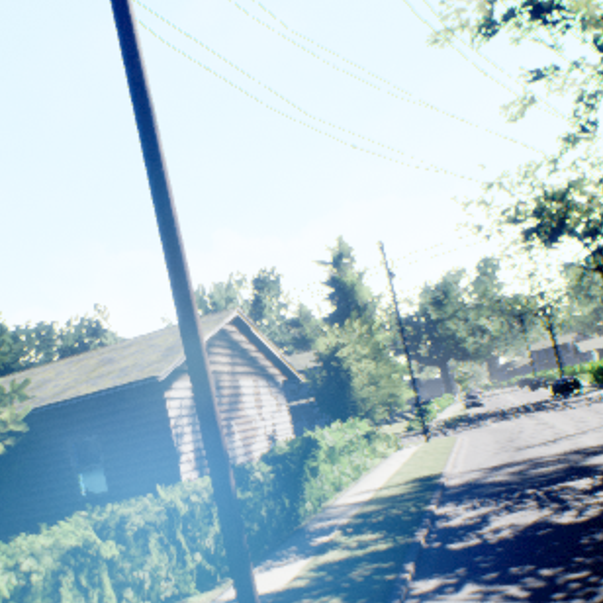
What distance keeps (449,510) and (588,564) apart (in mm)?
6318

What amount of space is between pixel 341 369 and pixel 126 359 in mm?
13966

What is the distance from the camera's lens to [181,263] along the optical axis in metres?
5.81

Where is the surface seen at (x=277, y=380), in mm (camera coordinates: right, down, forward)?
(-1039, 3169, 24167)

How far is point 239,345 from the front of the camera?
21.2 metres

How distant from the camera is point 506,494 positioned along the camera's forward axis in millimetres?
16398

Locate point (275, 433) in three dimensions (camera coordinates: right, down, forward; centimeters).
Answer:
(-101, 484, 2229)

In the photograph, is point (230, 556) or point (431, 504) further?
point (431, 504)

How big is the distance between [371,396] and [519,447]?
21.9ft

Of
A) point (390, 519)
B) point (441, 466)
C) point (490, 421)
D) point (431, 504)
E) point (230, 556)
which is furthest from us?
point (490, 421)

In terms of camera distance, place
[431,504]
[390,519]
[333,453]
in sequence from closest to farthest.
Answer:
[390,519]
[431,504]
[333,453]

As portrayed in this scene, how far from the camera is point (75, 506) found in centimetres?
1509

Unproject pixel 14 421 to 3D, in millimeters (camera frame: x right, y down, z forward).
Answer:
(-6799, 2845, 13678)

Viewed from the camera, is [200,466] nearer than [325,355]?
Yes

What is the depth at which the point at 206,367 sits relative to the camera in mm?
5651

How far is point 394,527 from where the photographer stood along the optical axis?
13966 mm

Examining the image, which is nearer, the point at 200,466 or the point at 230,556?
the point at 230,556

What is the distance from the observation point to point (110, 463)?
14965 millimetres

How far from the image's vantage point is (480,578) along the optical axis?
31.4 feet

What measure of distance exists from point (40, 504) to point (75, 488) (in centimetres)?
128

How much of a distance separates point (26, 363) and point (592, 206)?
49.3m

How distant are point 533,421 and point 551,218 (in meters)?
30.0

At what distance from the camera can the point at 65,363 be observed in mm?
20373
